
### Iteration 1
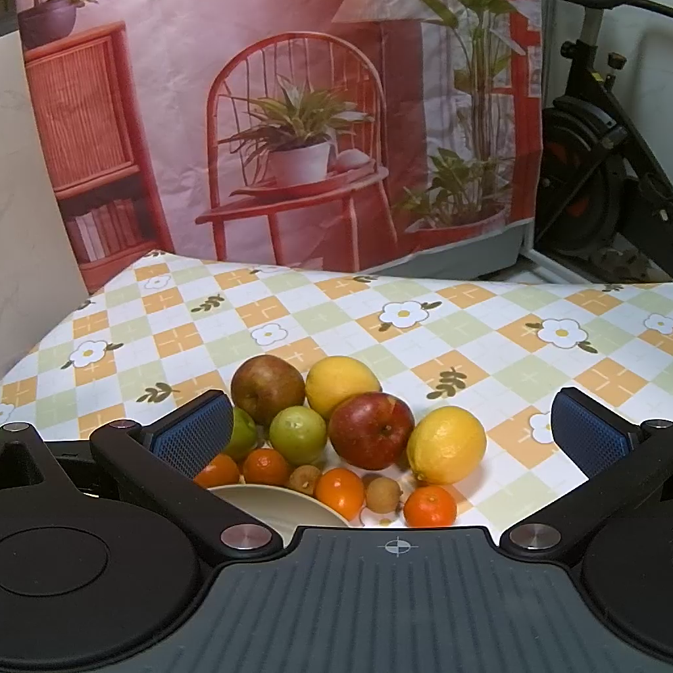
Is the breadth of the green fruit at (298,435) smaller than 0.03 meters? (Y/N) N

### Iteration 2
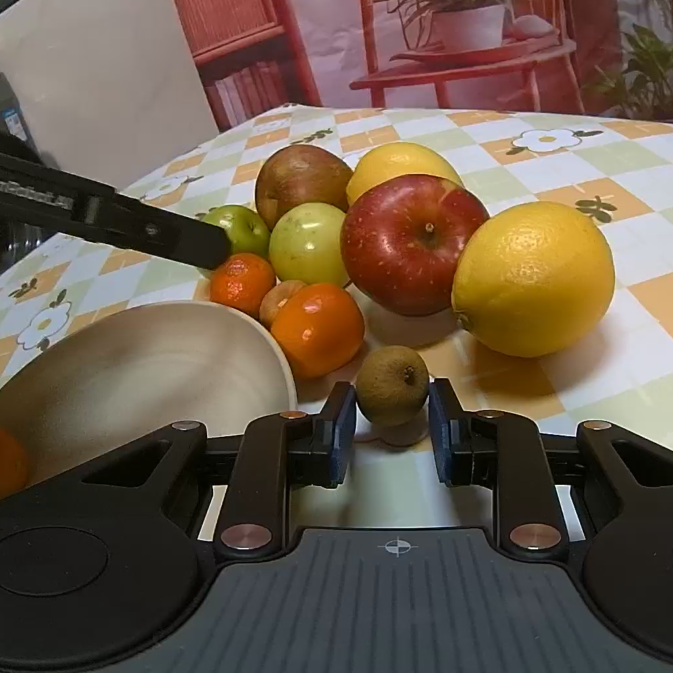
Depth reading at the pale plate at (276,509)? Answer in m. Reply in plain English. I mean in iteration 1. The camera is 0.322 meters from the pale plate at (276,509).

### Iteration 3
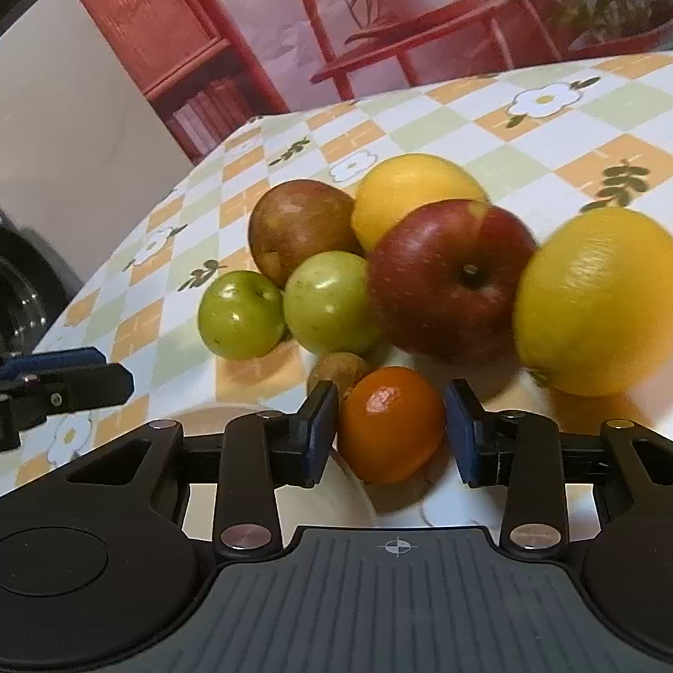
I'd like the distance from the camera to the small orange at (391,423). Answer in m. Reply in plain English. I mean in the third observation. That's 0.132 meters.
